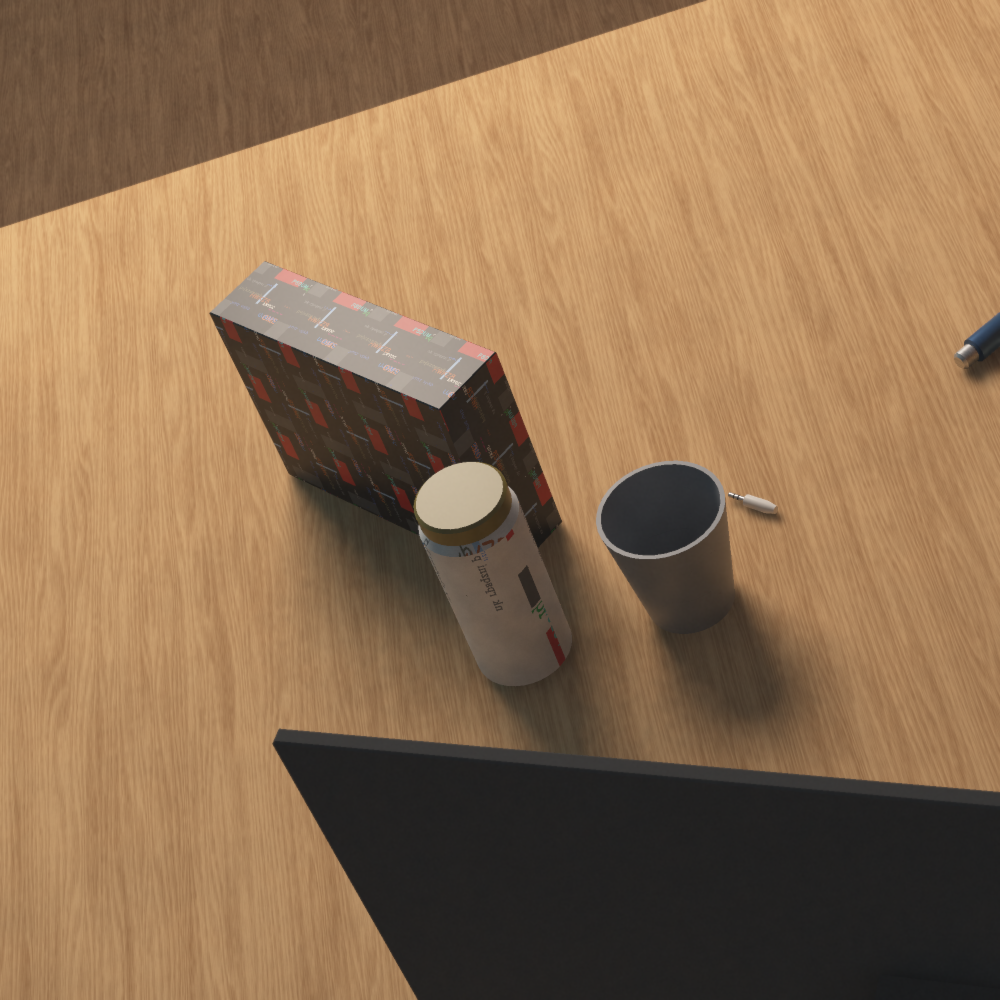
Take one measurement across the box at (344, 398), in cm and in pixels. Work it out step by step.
Actual size ≈ 23.8 cm
Endpoints: (229, 353), (545, 478)
Size in the image = √((545 - 229)² + (478 - 353)²) = 340 px
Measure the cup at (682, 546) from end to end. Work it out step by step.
Actual size ≈ 10.7 cm
Endpoints: (635, 470), (725, 614)
Size in the image = √((725 - 635)² + (614 - 470)²) = 170 px
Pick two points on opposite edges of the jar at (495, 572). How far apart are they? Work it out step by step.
Actual size ≈ 6.2 cm
Endpoints: (445, 593), (539, 554)
Size in the image = √((539 - 445)² + (593 - 554)²) = 102 px
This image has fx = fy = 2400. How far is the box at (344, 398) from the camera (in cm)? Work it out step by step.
Depth = focal length × actual size / size in the image = 2400 × 23.8 / 340 = 168.0 cm
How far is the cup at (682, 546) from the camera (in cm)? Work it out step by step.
Depth = focal length × actual size / size in the image = 2400 × 10.7 / 170 = 151.1 cm
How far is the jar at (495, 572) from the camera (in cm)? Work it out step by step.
Depth = focal length × actual size / size in the image = 2400 × 6.2 / 102 = 145.9 cm
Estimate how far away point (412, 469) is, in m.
1.57
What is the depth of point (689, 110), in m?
1.89
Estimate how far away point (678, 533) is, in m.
1.54
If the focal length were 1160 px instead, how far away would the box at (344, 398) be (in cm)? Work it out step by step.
Depth = focal length × actual size / size in the image = 1160 × 23.8 / 340 = 81.2 cm
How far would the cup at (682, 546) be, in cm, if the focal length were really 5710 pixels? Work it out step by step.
Depth = focal length × actual size / size in the image = 5710 × 10.7 / 170 = 359.4 cm
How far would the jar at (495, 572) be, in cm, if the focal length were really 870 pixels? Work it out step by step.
Depth = focal length × actual size / size in the image = 870 × 6.2 / 102 = 52.9 cm
